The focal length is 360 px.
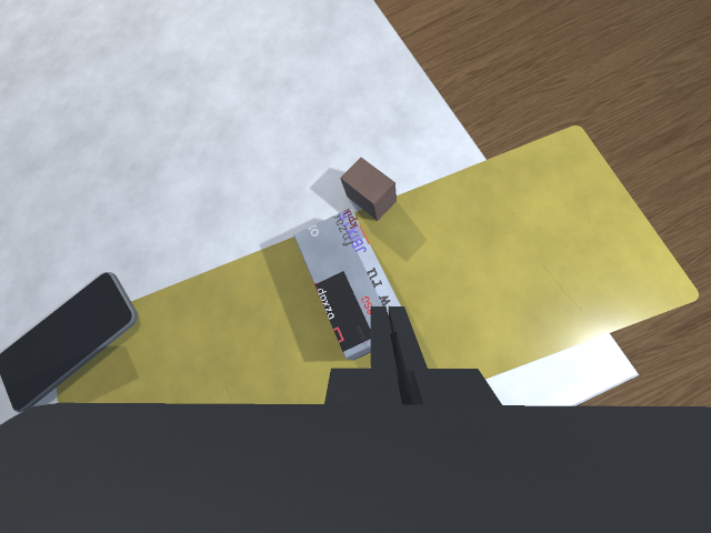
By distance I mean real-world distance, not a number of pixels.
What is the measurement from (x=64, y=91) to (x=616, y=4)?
5.141ft

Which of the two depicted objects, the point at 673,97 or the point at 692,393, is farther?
the point at 673,97

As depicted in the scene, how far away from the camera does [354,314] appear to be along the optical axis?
0.311 m

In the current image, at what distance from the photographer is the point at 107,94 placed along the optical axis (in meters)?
0.504

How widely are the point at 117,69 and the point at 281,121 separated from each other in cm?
28.4

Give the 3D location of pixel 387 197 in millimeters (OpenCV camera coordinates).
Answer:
(32, -70, 359)

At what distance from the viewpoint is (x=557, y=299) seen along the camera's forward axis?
334mm

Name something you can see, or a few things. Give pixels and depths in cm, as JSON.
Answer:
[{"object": "block", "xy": [369, 188], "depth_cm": 35.2}, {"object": "phone", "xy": [66, 341], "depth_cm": 39.1}, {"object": "box", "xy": [346, 279], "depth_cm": 32.2}]

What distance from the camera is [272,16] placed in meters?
0.499

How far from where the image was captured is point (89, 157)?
0.475 m

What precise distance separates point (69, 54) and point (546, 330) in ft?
2.461

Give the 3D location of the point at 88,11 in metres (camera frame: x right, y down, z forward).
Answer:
(-0.424, -0.404, 0.564)

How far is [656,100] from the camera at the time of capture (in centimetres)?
105.8

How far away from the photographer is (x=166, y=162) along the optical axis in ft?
1.484

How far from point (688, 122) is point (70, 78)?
4.832ft

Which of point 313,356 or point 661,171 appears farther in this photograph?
point 661,171

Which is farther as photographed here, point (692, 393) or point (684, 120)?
point (684, 120)

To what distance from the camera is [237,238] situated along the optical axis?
15.96 inches
